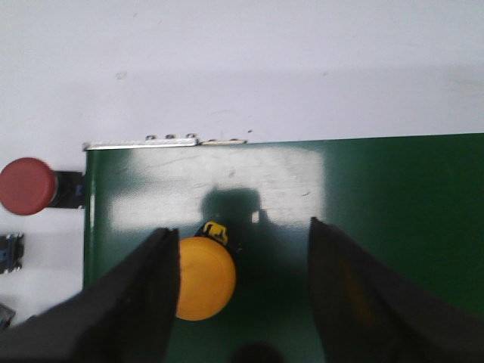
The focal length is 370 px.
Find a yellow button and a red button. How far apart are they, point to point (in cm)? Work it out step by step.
Yellow button: at (207, 268), depth ~ 17.7 cm
Red button: at (27, 179), depth ~ 24.1 cm
Gap across the image ~ 12.8 cm
Depth gap = 24.1 - 17.7 = 6.4 cm
Distance = sqrt(gap across the image**2 + depth gap**2) = sqrt(12.8**2 + 6.4**2) = 14.3 cm
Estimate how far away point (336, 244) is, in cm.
10.1
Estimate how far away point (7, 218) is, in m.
0.31
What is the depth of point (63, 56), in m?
0.33
